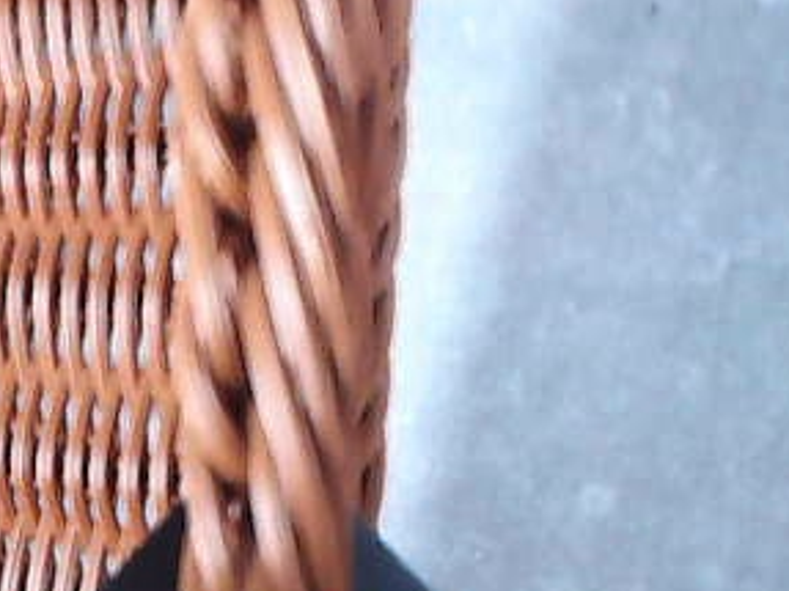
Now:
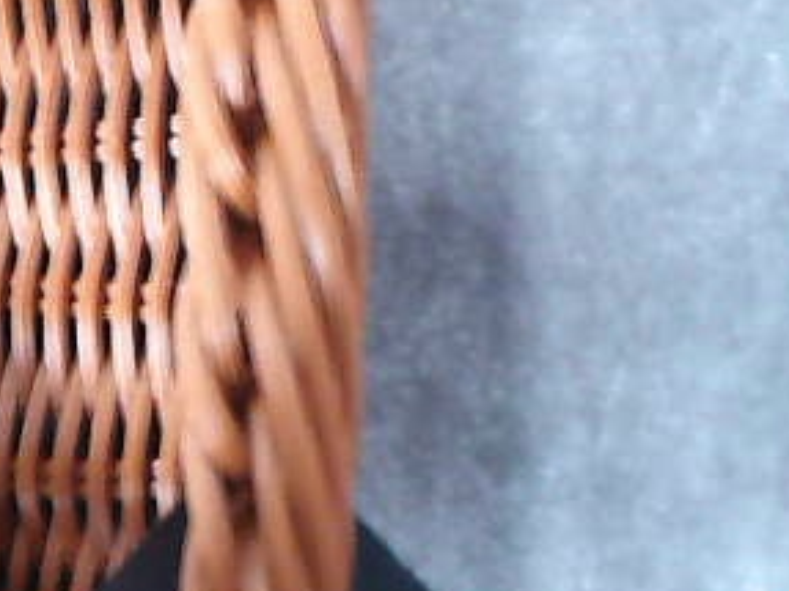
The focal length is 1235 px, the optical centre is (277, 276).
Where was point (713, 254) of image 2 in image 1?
out of view
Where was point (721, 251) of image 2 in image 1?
out of view
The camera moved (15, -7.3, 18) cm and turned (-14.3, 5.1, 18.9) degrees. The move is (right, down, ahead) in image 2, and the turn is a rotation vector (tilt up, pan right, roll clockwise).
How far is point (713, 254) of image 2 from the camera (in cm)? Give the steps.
In image 1: out of view, so can't triangulate
Estimated depth ~ 14.8 cm
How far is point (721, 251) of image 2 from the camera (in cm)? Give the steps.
In image 1: out of view, so can't triangulate
Estimated depth ~ 14.7 cm
